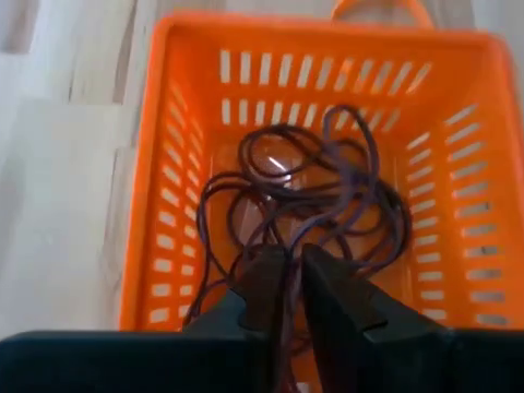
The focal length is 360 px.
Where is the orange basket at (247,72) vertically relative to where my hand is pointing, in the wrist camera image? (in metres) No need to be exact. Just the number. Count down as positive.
-0.05
